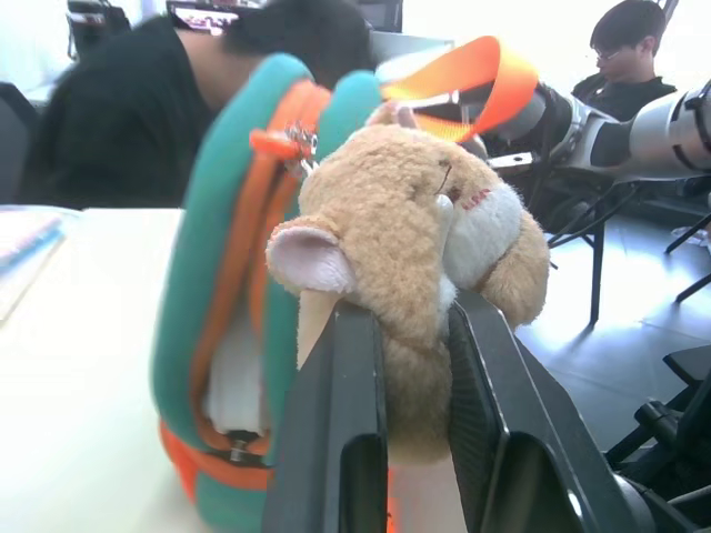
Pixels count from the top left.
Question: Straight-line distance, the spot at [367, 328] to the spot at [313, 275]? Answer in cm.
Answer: 1.6

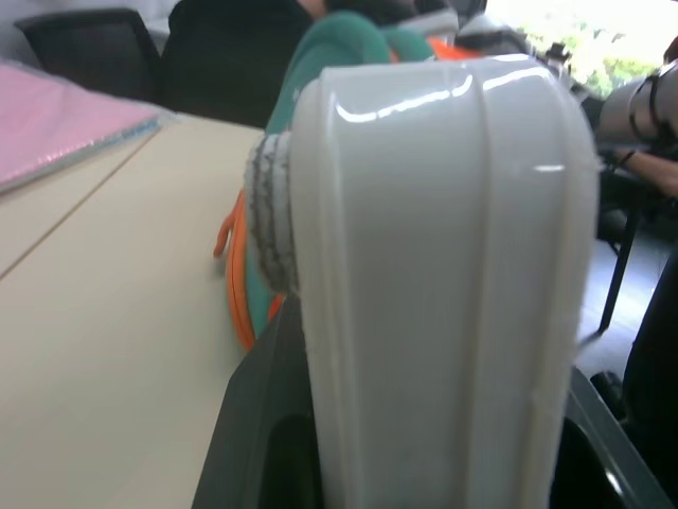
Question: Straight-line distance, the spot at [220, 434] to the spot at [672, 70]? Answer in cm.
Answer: 46.9

